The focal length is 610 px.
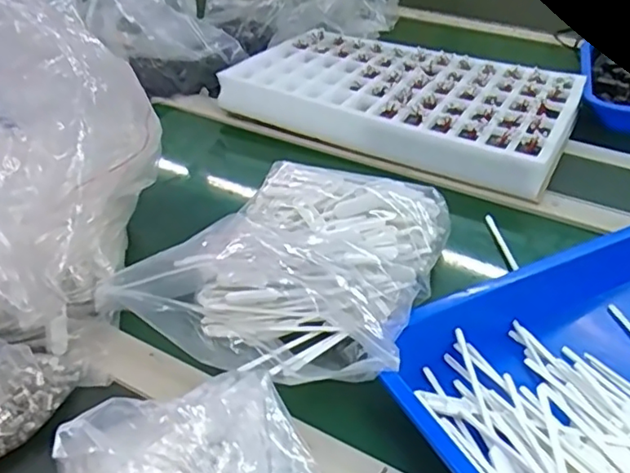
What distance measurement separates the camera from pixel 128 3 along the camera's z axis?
2.813 feet

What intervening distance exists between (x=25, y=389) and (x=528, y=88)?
662 millimetres

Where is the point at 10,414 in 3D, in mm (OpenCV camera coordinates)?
(-209, 122, 416)

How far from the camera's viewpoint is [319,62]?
0.851 meters

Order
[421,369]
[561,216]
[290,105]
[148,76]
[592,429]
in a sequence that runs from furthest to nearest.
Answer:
1. [148,76]
2. [290,105]
3. [561,216]
4. [421,369]
5. [592,429]

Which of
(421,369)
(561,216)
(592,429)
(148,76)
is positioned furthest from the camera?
(148,76)

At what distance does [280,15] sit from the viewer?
0.933m

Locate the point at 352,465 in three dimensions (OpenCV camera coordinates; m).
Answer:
(0.026, 0.154, 0.408)

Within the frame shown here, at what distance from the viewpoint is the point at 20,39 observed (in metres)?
0.401

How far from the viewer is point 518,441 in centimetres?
40.1

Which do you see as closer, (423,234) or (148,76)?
(423,234)

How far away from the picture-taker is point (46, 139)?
1.307 ft

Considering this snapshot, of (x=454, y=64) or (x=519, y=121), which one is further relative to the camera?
(x=454, y=64)

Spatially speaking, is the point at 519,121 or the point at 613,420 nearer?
the point at 613,420

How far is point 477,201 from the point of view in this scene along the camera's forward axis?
647mm

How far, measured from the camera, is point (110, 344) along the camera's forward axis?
490 mm

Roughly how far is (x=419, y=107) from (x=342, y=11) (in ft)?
0.934

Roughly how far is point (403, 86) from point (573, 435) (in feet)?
1.633

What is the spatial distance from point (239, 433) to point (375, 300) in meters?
0.181

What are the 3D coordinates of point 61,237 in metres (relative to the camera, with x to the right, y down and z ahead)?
(-0.168, 0.001, 0.401)

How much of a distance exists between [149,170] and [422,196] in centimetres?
24.8

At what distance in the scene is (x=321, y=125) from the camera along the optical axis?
2.500ft

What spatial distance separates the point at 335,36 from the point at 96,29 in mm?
375
